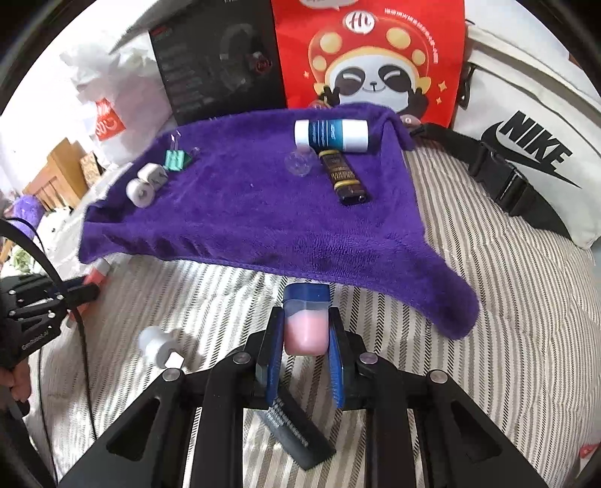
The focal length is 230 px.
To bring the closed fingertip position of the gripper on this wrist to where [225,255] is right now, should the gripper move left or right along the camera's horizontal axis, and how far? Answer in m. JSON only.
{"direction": "left", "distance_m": 0.054}

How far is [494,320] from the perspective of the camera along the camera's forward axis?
0.377 ft

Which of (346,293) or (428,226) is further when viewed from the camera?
(428,226)

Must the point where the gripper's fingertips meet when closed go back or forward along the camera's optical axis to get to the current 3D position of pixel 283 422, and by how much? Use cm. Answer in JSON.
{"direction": "back", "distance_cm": 3.8}

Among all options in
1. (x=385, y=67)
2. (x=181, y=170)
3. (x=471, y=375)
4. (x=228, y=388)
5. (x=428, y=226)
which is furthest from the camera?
(x=181, y=170)

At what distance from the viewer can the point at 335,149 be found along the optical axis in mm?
219

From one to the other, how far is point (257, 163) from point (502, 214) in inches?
10.56

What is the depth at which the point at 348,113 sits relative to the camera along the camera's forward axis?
0.231 m

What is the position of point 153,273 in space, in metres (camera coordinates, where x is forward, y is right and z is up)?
(0.168, -0.131, -0.016)

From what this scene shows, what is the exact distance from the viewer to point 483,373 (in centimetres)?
9.7

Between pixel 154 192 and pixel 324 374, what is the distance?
0.260 metres

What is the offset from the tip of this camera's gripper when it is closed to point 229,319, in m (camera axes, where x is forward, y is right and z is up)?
(0.010, -0.050, -0.005)

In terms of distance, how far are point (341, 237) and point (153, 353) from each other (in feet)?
0.428

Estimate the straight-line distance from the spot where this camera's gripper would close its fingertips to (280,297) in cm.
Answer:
2.5

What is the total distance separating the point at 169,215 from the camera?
0.665ft

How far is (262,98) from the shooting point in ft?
0.903

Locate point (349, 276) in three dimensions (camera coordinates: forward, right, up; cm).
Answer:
(13.5, 2.7, -1.3)

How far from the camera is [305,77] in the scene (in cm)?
22.7

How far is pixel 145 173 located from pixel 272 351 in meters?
0.267

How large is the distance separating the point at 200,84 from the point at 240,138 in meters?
0.134

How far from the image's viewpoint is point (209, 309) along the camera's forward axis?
0.473 ft

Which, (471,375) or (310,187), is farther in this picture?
(310,187)

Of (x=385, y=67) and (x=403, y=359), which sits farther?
(x=385, y=67)

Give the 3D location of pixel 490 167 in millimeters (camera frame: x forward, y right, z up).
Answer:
(172, 194, 92)

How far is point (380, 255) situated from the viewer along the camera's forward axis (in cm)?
11.7

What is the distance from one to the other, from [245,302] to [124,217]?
21.1cm

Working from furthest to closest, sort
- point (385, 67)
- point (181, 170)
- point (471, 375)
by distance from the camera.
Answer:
point (181, 170) > point (385, 67) > point (471, 375)
